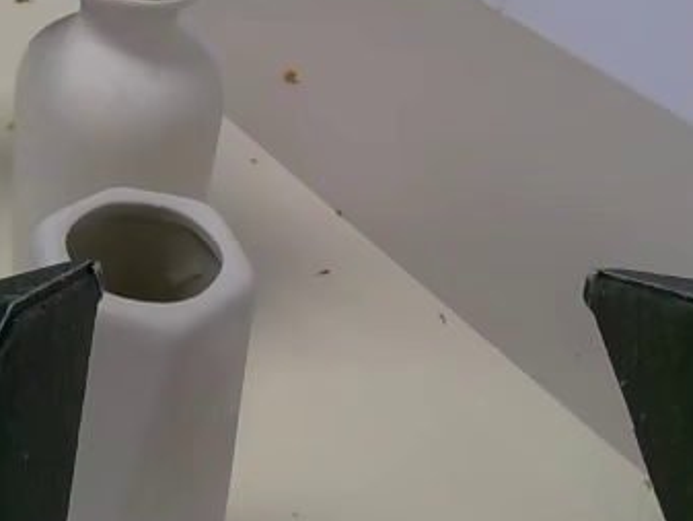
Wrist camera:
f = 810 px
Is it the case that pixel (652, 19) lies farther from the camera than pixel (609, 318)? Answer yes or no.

Yes.

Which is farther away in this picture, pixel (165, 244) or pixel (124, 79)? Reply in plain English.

Farther: pixel (124, 79)

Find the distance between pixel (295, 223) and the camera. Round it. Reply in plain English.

About 0.43 m.

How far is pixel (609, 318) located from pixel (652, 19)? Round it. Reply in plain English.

approx 0.59 m

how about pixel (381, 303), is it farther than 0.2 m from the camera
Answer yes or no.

Yes.

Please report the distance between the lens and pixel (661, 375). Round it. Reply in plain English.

0.09 m from the camera.

